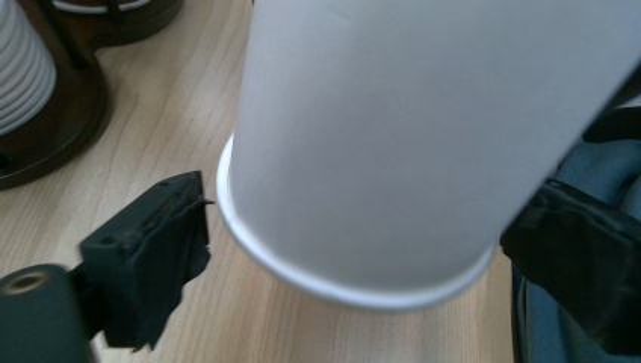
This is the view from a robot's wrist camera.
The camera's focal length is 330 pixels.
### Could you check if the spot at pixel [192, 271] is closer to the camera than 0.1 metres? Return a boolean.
True

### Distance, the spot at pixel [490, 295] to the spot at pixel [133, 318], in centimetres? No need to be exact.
Roughly 21 centimetres in a straight line.

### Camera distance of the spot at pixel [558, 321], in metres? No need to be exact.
Roughly 0.18 metres.

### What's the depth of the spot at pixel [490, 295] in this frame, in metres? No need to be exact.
Roughly 0.20 metres.

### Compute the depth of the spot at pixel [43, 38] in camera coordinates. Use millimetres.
Maybe 178 millimetres.

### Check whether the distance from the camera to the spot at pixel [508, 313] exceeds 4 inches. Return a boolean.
True

